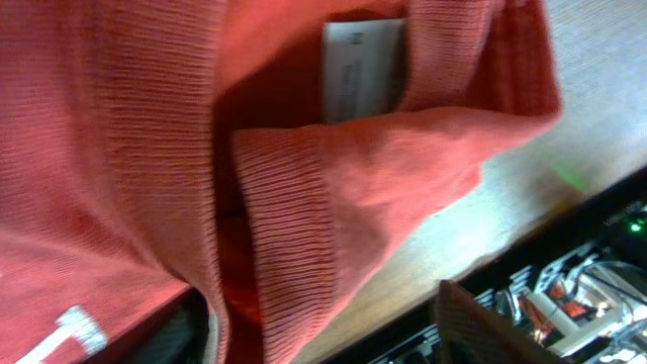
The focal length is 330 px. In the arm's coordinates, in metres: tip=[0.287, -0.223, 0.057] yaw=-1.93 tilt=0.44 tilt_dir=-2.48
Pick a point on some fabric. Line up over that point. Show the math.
Fabric: pixel (237, 79)
Where the gripper would land: (304, 258)
Error right in the image ≈ -0.006 m
Error up in the image ≈ 0.042 m
Image right, in the arm's axes = (cos(yaw), sin(yaw)) = (cos(-1.93), sin(-1.93)) = (-0.352, -0.936)
Image up, in the arm's axes = (-sin(yaw), cos(yaw)) = (0.936, -0.352)
Move = error right * image right + error up * image up = -0.006 * (-0.352, -0.936) + 0.042 * (0.936, -0.352) = (0.041, -0.009) m
New position = tip + move = (0.287, -0.223) + (0.041, -0.009) = (0.328, -0.232) m
Distance to move = sqrt(0.041^2 + (-0.009)^2) = 0.042 m
Lined up to begin with (within 0.02 m)? 0.042 >= 0.02, so no
